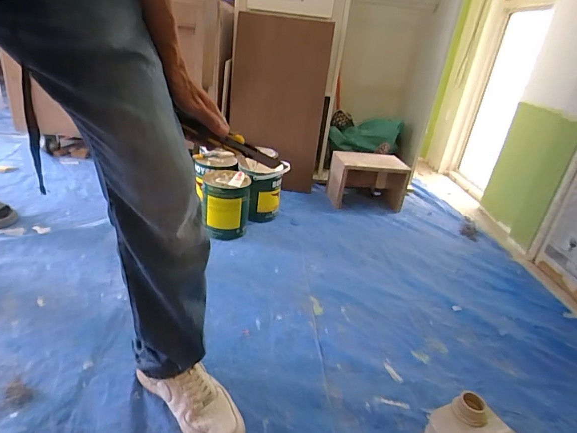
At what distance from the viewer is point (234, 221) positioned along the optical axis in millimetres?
1327

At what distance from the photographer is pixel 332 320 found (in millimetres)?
1044

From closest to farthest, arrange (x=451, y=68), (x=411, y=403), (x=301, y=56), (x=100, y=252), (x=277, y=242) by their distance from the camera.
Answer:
(x=411, y=403), (x=100, y=252), (x=277, y=242), (x=301, y=56), (x=451, y=68)

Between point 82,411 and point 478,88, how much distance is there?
247.1cm

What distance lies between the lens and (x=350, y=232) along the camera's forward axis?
60.49 inches

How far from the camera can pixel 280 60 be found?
1.746 meters

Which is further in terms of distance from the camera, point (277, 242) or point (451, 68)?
point (451, 68)

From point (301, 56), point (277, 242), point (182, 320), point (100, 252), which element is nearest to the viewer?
point (182, 320)

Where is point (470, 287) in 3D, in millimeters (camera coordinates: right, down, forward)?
(638, 248, 1353)

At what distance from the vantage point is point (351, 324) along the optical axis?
1037 millimetres

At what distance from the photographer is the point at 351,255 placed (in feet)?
4.541

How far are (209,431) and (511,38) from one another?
2.334 metres

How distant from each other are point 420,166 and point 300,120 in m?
1.179

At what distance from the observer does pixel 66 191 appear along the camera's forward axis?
5.040 ft

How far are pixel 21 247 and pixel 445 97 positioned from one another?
2452mm

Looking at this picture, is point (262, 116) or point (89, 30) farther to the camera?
point (262, 116)

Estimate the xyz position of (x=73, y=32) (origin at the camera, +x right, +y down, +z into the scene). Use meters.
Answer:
(-0.246, -0.210, 0.425)

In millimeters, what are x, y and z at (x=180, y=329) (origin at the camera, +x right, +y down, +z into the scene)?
(-180, 190, 629)

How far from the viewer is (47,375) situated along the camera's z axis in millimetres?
749

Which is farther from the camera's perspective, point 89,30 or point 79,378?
point 79,378

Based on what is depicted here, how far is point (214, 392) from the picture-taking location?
70.4 cm

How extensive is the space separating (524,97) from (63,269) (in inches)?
73.81

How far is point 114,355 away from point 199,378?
26.8 cm
